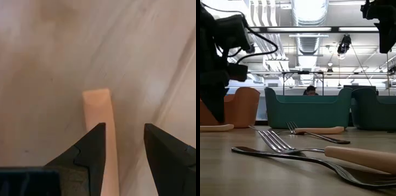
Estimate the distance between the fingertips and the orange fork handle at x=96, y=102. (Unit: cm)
2.9 centimeters
